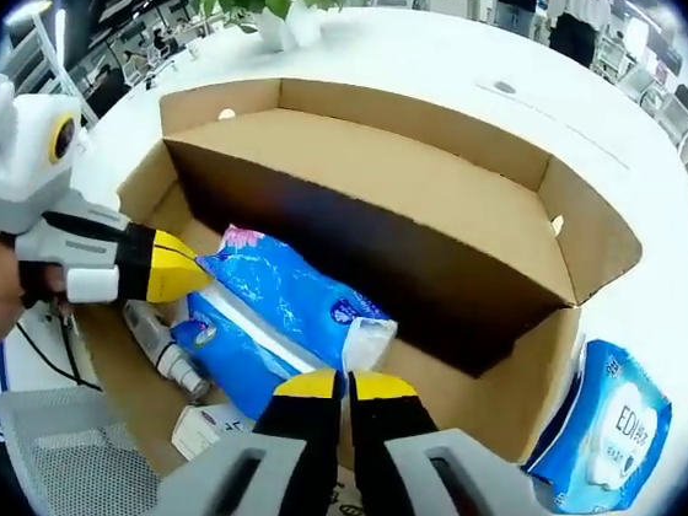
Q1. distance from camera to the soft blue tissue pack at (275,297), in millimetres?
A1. Looks like 133 mm.

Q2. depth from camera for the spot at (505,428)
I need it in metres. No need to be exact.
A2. Looks like 0.07 m.

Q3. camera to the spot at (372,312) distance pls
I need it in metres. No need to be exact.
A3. Maybe 0.14 m.

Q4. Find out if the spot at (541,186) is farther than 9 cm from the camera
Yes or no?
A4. yes

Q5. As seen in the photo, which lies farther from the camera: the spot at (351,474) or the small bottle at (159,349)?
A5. I think the small bottle at (159,349).

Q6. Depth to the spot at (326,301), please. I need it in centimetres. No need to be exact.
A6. 14 cm from the camera.

